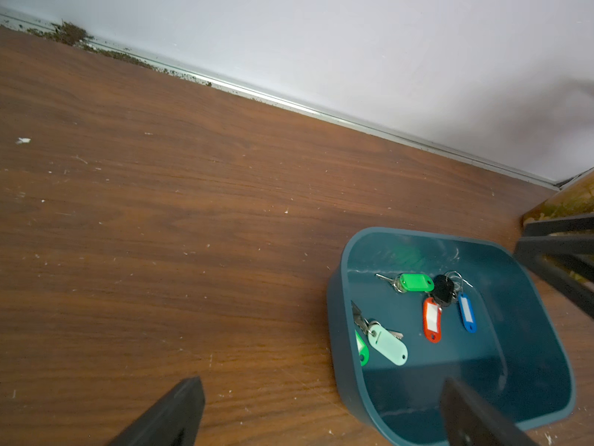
What left-right shift would put the TCP in line with the blue tag @ (466, 305) (millimetres)? right 187
Along the direction of approach, how far does the red tag @ (431, 309) lie ahead of the tips (millimetres)? 166
What distance along the pointing axis separates the jaws from the blue tag @ (466, 305) (millimetres)? 183
